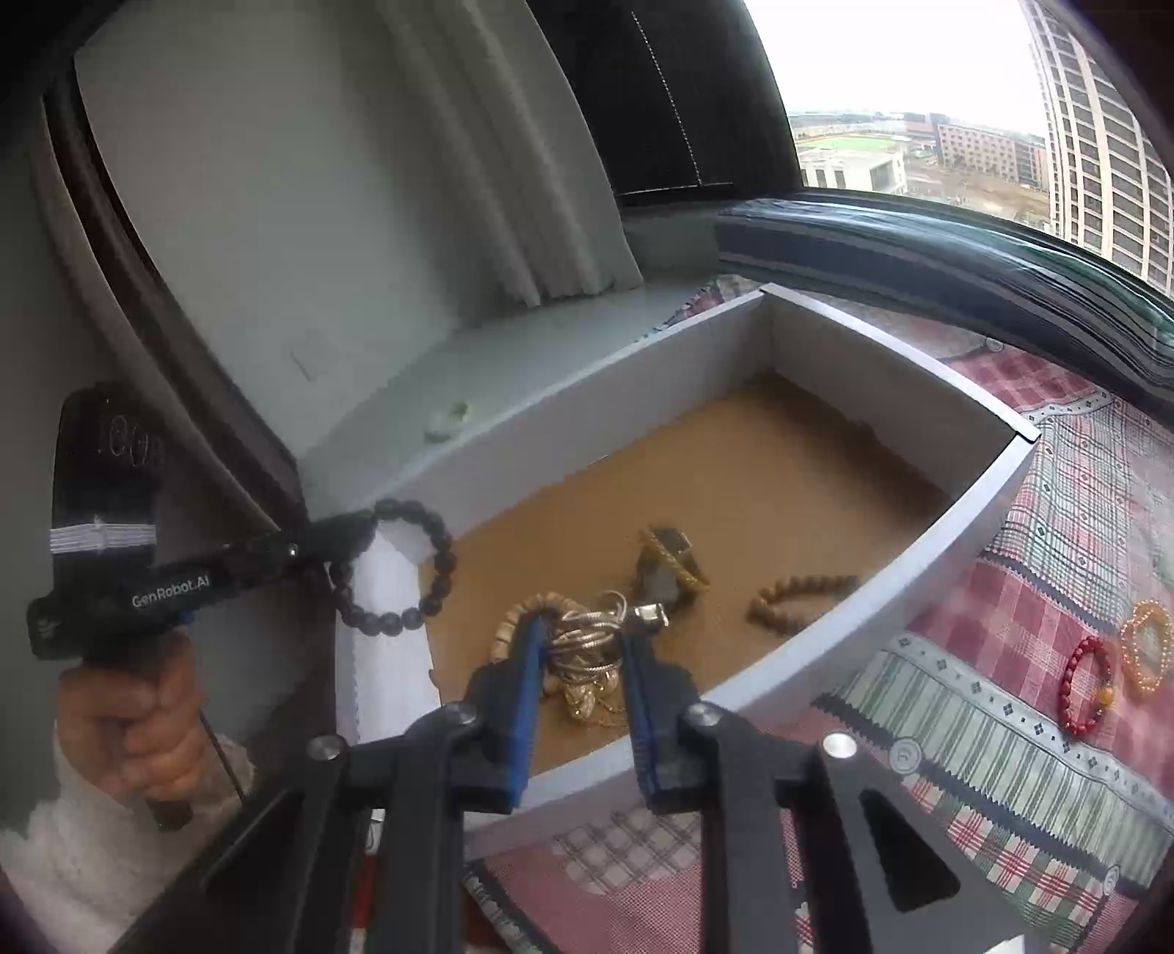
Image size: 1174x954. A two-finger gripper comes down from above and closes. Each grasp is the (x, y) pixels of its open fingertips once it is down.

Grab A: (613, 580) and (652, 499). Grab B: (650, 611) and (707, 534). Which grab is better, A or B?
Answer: B

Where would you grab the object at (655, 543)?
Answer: [[620, 560], [741, 578]]

